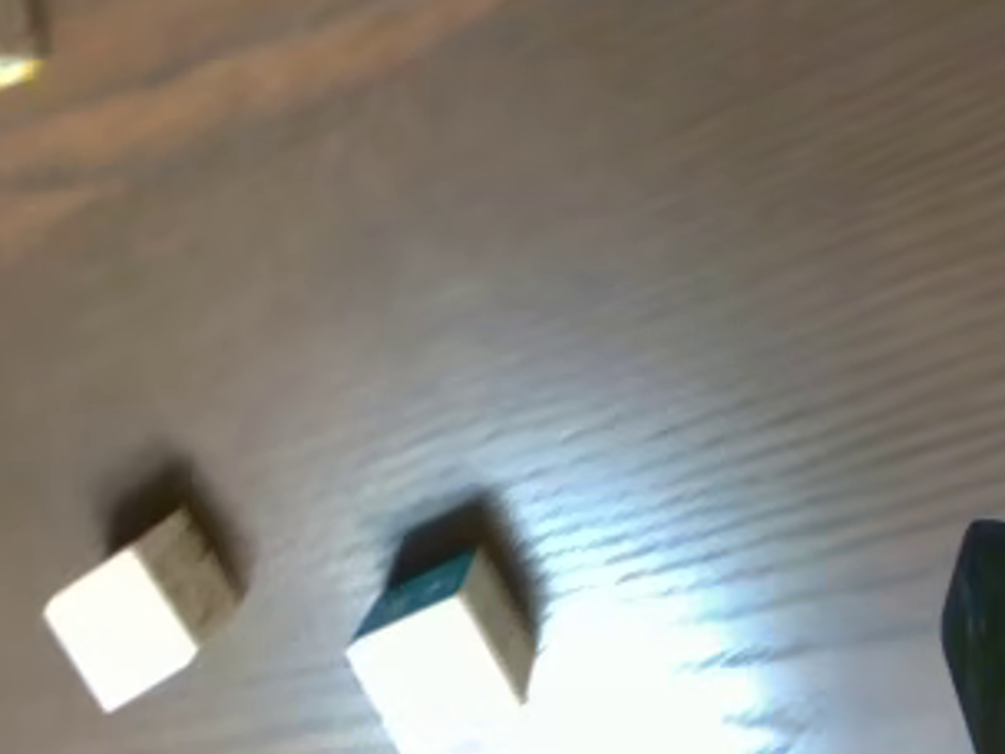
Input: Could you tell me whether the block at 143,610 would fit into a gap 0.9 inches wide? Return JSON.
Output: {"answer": false}
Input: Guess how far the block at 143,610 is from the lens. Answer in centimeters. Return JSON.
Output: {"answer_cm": 25.8}
